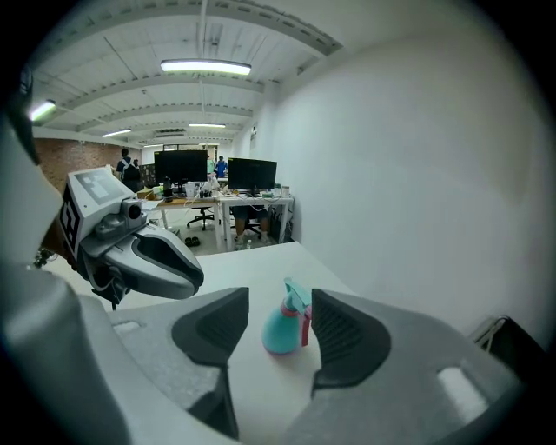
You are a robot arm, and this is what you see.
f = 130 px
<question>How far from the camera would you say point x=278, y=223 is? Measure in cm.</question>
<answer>193.0 cm.</answer>
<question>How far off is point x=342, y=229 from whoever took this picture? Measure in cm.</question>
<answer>117.2 cm.</answer>
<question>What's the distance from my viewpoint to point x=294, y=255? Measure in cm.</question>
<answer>56.0 cm.</answer>
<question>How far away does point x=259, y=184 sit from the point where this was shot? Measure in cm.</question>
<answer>161.0 cm.</answer>
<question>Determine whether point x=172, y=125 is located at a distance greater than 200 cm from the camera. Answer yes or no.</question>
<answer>Yes.</answer>
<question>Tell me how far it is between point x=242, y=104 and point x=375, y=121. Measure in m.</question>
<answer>3.572 m.</answer>
